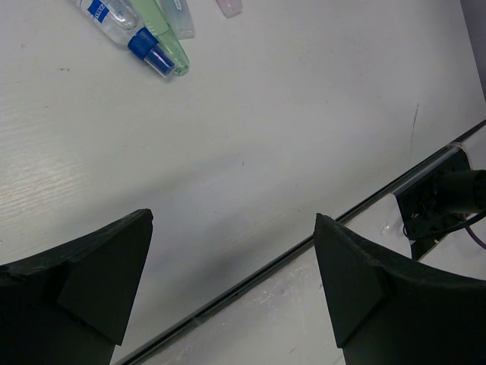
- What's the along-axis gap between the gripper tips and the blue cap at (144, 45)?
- about 0.163 meters
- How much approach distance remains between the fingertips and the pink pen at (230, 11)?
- about 0.251 meters
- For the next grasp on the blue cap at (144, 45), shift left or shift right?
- left
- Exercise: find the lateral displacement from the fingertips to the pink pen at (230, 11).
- 0.009 meters to the left
